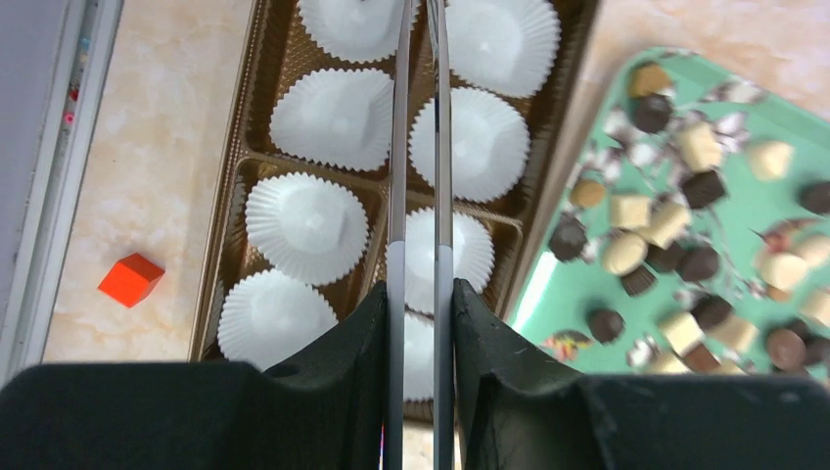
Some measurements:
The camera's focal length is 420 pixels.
> For a two-finger grasp, how wide is the orange block at pixel x=130, y=279? A rough figure will do.
3 cm.
> Estimate how far from the lens the orange block at pixel x=130, y=279 is. A rough figure will do.
29 cm.
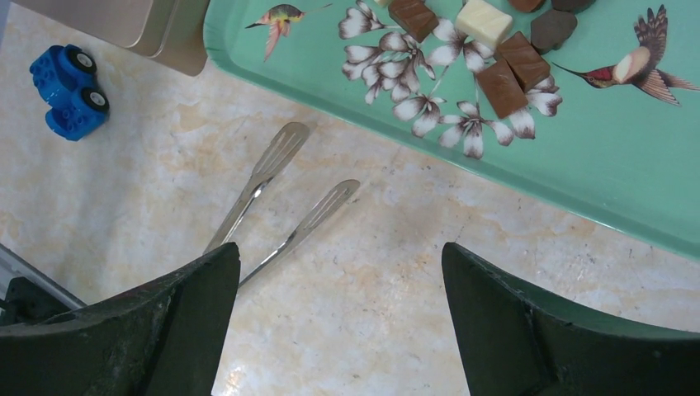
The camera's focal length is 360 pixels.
> Estimate how far from the lens the blue toy car at pixel x=70, y=91 is. A rough figure will do.
37 cm.
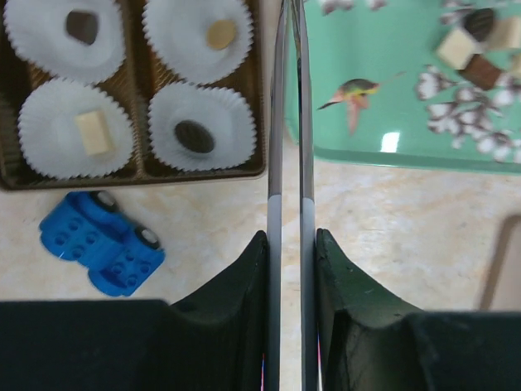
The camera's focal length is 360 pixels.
> Estimate how far from the lens the green tray at pixel x=433, y=118 is. A rough figure will do.
34 cm.
